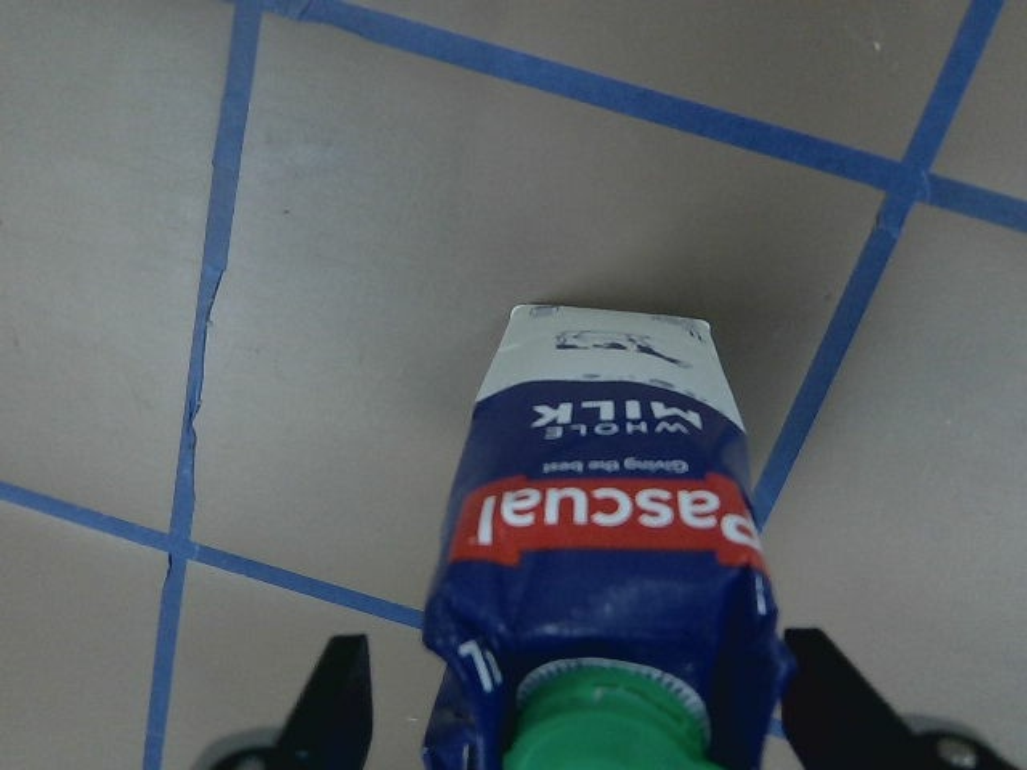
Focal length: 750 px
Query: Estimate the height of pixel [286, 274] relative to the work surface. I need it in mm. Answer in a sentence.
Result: Pixel [286, 274] is 0 millimeters above the work surface.
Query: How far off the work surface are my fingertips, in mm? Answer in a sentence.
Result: To bring its tips level with the work surface, the hand must descend 149 millimeters.
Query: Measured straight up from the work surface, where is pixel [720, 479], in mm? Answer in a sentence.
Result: Measured up from the work surface, pixel [720, 479] is at 154 millimeters.
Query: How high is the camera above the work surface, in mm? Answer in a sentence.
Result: The lens's height over the work surface is 279 millimeters.
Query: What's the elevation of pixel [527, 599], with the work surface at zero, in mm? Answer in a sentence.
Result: Measured up from the work surface, pixel [527, 599] is at 180 millimeters.
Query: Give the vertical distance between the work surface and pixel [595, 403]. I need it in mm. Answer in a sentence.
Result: Measured up from the work surface, pixel [595, 403] is at 123 millimeters.
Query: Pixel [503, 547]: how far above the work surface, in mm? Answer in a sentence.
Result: Relative to the work surface, the height of pixel [503, 547] is 172 millimeters.
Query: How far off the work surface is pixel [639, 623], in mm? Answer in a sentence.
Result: Relative to the work surface, the height of pixel [639, 623] is 181 millimeters.
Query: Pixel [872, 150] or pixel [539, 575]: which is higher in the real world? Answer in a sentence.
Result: Of pixel [872, 150] and pixel [539, 575], pixel [539, 575] is higher.
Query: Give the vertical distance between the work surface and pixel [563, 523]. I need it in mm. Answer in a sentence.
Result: Relative to the work surface, the height of pixel [563, 523] is 167 millimeters.
